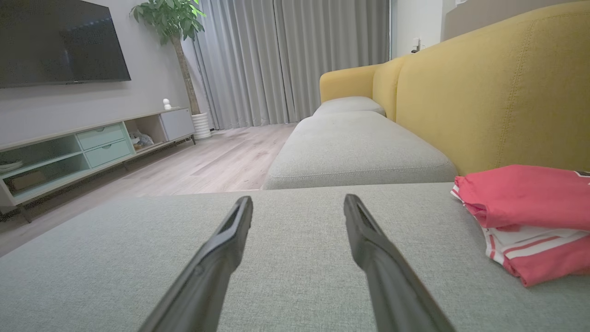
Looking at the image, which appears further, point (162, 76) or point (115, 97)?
point (162, 76)

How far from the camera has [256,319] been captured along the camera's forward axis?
20.5cm

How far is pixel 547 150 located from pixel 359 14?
131.13 inches

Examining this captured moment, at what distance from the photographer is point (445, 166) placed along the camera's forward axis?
1.978 ft

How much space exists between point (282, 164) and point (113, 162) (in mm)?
1967

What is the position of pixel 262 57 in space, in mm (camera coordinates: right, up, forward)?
(-499, 1907, 3406)

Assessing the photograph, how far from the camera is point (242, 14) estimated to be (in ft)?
10.511

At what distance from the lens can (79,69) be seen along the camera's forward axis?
1867mm

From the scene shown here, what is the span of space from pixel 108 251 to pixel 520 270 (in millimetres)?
510

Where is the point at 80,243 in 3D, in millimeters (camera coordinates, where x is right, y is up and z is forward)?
(-367, -101, 373)

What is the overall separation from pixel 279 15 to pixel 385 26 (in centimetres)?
146.3

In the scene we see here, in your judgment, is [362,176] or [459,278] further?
[362,176]

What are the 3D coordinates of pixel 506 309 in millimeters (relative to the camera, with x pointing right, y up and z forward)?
(178, -106, 182)

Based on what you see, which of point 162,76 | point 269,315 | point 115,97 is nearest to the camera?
point 269,315

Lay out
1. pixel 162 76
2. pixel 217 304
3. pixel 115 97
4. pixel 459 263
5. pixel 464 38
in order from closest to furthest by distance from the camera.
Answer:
pixel 217 304
pixel 459 263
pixel 464 38
pixel 115 97
pixel 162 76

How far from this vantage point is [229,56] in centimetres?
348.5

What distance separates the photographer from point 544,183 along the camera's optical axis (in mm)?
250

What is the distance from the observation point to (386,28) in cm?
296.4

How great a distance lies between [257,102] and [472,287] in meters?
3.850

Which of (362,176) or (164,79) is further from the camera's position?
(164,79)

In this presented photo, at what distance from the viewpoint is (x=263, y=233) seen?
31.9 centimetres

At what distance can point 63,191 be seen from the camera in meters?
1.835

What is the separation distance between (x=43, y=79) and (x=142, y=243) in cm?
228.7
